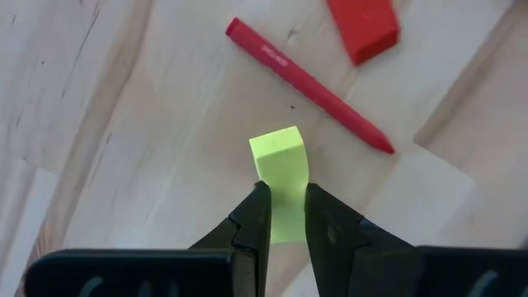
Operator: Which vertical edge of the picture, left or right, is nearest to the red eraser?
Robot: right
Operator: If this photo were printed on thin paper and viewed through the back against a light, would the red crayon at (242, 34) appear to the left or right of the red eraser?
Robot: right
